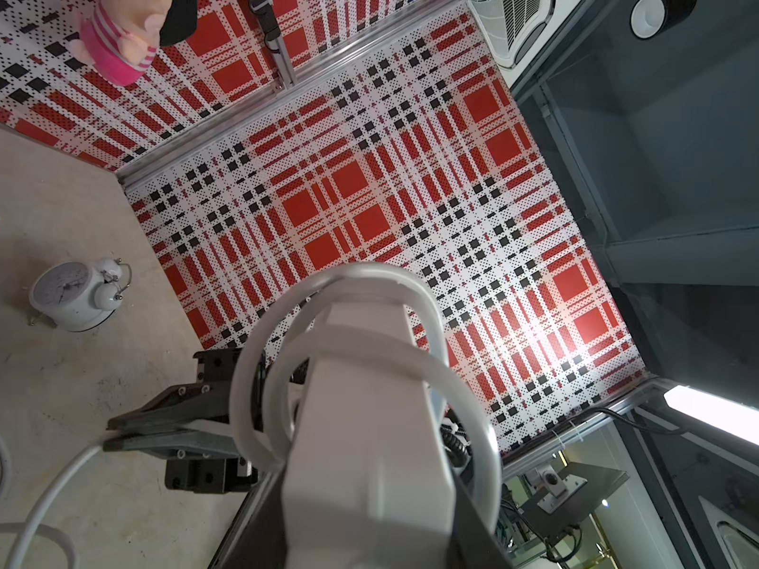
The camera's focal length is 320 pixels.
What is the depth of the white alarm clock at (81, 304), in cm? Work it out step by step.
Physical span ≈ 8.5 cm
Endpoints: (78, 262), (84, 330)
Span in the image = √((84 − 78)² + (330 − 262)²) = 68 px
Distance = focal length × physical span / span in the image = 320 × 8.5 / 68 = 40.0 cm
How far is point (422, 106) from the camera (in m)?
0.801
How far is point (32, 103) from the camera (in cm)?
54.1
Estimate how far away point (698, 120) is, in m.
2.254
